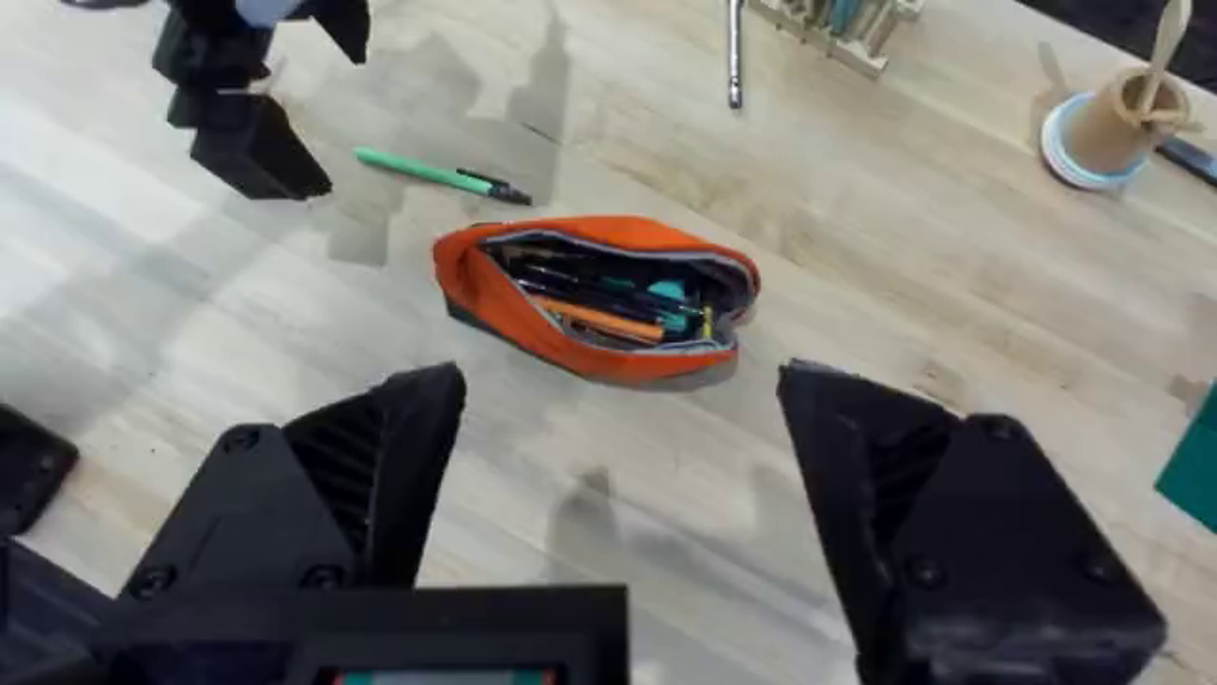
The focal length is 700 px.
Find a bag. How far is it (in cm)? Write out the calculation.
Location: (615, 295)
Endpoints: (447, 299), (753, 299)
Size in the image = 753 - 447 = 306 px
Actual size: about 21.7 cm
Distance = focal length * actual size / size in the image = 700 * 21.7 / 306 = 49.6 cm
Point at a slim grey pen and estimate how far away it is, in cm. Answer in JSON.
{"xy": [736, 84], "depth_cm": 57.3}
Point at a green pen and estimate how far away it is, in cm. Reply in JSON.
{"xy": [463, 179], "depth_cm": 54.6}
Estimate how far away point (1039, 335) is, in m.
0.542
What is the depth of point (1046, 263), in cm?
55.5
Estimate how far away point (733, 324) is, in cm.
52.1
